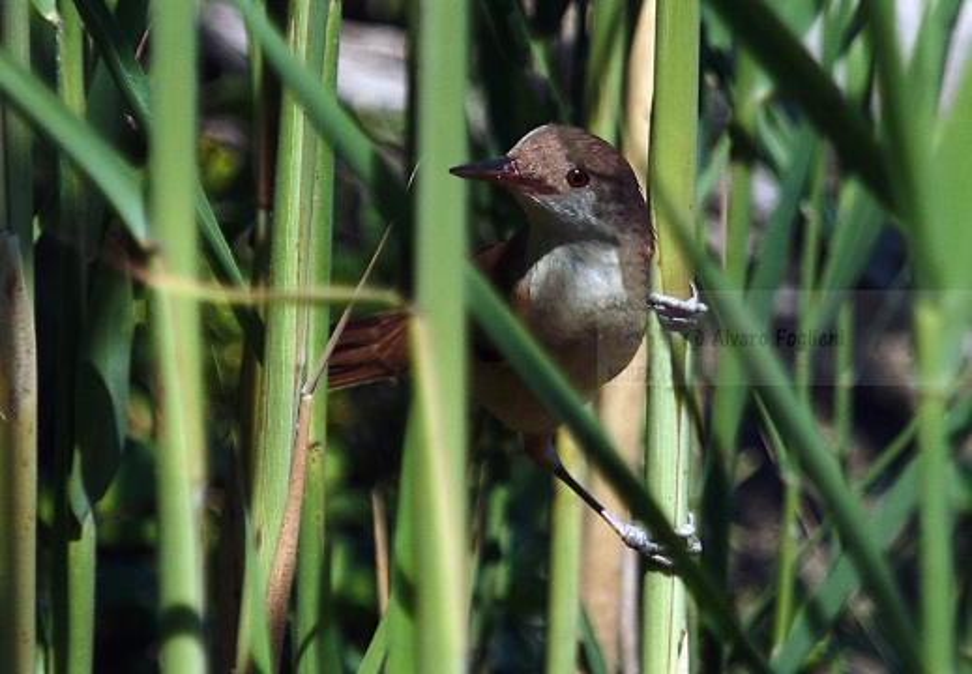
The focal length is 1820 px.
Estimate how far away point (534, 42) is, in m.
0.36
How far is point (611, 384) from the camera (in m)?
0.40
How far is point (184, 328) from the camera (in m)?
0.25
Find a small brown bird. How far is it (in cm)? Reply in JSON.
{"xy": [549, 293], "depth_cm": 42.6}
